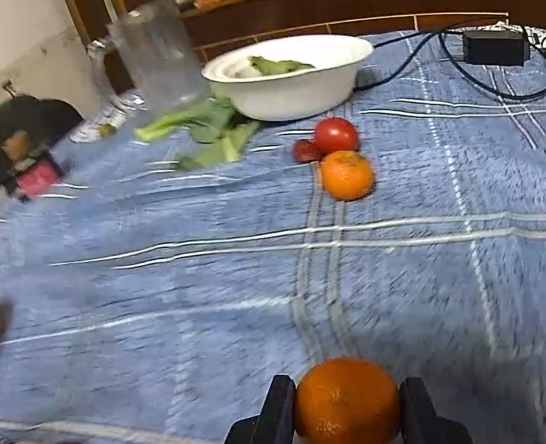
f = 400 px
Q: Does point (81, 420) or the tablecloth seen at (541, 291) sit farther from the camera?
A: point (81, 420)
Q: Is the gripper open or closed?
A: The gripper is closed around an object.
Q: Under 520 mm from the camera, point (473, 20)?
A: nope
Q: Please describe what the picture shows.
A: The picture shows a surface covered with blue denim-like cloth, on which there are a white bowl, green leaves, a clear pitcher, and small red and orange round items, with a black gripper around an orange round object in the foreground.
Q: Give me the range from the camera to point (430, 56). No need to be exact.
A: 401 mm
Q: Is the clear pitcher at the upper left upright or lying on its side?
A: Upright
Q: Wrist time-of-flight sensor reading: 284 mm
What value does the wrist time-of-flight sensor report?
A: The wrist time-of-flight sensor reports 284 mm.
